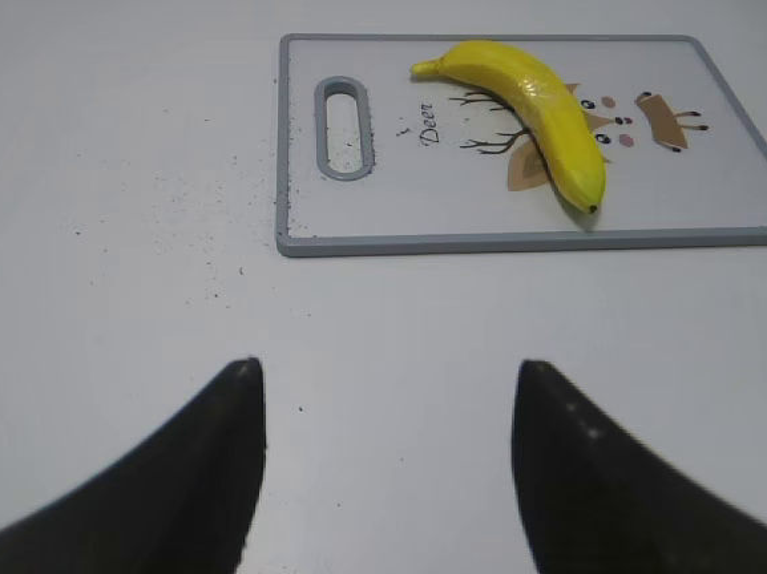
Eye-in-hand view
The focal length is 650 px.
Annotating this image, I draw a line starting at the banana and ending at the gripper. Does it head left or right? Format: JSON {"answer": "left"}
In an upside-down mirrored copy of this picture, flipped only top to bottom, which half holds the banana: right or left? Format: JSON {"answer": "right"}
